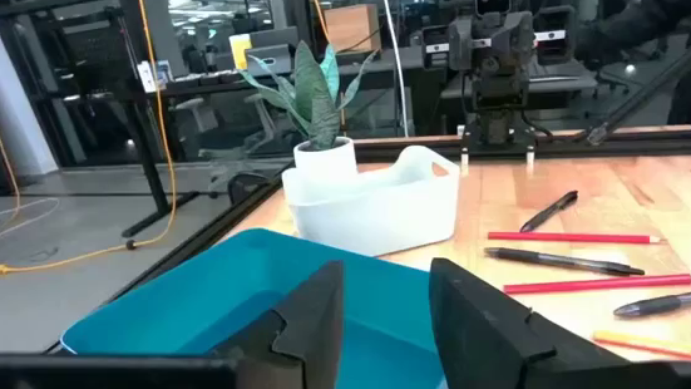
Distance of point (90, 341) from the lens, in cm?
about 30.4 centimetres
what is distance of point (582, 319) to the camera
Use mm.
about 314 millimetres
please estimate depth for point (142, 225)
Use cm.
about 317.4 centimetres
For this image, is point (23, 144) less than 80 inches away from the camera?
no
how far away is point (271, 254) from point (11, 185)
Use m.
about 5.010 metres
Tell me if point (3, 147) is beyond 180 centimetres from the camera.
yes
